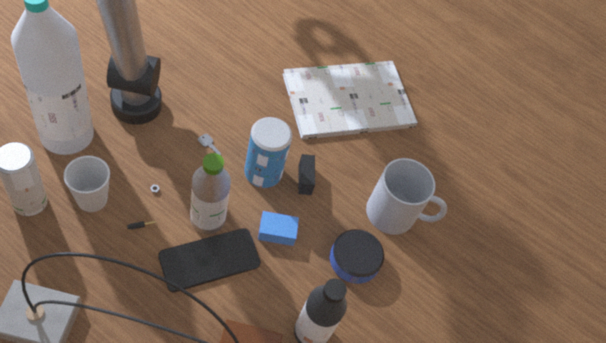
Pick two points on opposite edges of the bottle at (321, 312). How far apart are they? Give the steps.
Actual span ≈ 5.1 cm
Edges: (305, 304), (339, 321)
Span in the image = √((339 − 305)² + (321 − 304)²) = 38 px
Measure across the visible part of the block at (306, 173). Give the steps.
Actual span ≈ 6.9 cm
Edges: (306, 194), (307, 154)
Span in the image = √((307 − 306)² + (194 − 154)²) = 40 px
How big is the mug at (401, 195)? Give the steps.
Actual span ≈ 12.3 cm
Edges: (367, 208), (435, 183)
Span in the image = √((435 − 367)² + (208 − 183)²) = 72 px
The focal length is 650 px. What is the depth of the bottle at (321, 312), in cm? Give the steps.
Distance = focal length × actual span / span in the image = 650 × 5.1 / 38 = 87.2 cm
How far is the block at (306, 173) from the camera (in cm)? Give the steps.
Distance = focal length × actual span / span in the image = 650 × 6.9 / 40 = 112.1 cm
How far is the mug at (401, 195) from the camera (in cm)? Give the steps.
Distance = focal length × actual span / span in the image = 650 × 12.3 / 72 = 111.0 cm
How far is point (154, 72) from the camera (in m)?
1.06
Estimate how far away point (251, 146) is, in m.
1.03
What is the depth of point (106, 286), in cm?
97.5
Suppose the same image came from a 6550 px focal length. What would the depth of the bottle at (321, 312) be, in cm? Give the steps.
Distance = focal length × actual span / span in the image = 6550 × 5.1 / 38 = 879.1 cm
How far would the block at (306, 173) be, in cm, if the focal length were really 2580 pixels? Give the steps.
Distance = focal length × actual span / span in the image = 2580 × 6.9 / 40 = 445.1 cm
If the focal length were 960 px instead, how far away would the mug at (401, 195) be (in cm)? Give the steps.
Distance = focal length × actual span / span in the image = 960 × 12.3 / 72 = 164.0 cm
